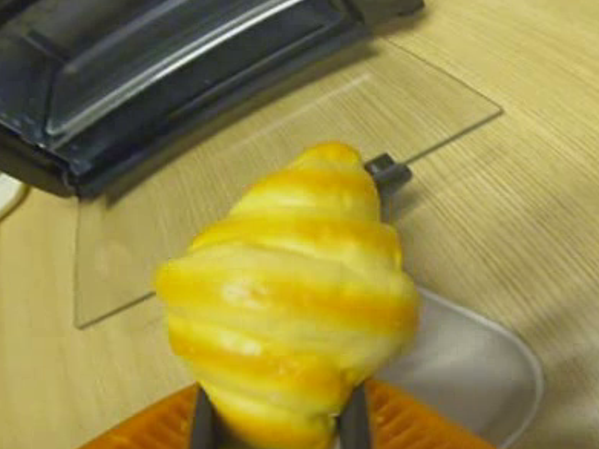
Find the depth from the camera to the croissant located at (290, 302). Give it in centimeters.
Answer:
11.7 cm
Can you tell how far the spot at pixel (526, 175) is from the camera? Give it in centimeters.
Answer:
24.3 cm
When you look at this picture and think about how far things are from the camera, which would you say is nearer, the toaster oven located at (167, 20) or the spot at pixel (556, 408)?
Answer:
the spot at pixel (556, 408)
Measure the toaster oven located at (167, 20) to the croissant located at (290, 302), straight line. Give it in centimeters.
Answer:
35.4 cm
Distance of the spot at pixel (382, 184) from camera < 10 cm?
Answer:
no
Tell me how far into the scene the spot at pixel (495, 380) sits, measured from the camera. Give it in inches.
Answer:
7.8 in
